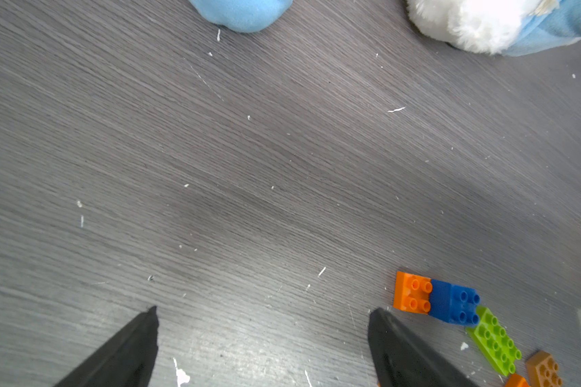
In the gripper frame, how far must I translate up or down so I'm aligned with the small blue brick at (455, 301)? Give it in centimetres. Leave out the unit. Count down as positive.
7.8
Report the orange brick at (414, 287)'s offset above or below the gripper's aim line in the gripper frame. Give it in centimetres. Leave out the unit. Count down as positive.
7.6
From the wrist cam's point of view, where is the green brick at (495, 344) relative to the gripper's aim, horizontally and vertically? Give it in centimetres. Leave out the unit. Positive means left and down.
(-24.4, 14.4)
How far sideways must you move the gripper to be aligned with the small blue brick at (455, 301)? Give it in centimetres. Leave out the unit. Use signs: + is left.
-17.2
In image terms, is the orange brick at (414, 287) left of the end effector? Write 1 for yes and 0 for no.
0
